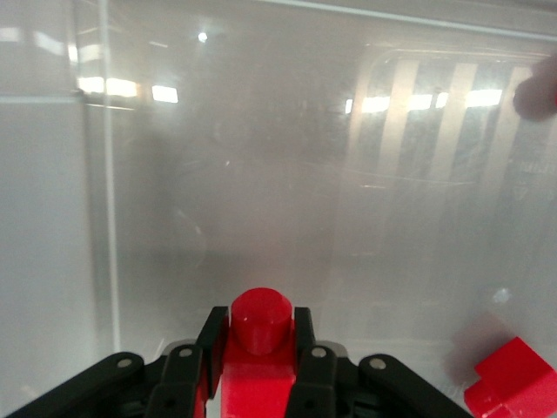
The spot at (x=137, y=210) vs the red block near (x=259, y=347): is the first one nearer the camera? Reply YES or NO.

NO

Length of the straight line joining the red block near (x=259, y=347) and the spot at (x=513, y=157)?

roughly 17.1 cm

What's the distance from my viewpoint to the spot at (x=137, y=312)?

roughly 20.1 cm

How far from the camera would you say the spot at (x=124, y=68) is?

roughly 16.2 cm

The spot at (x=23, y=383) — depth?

roughly 21.3 cm

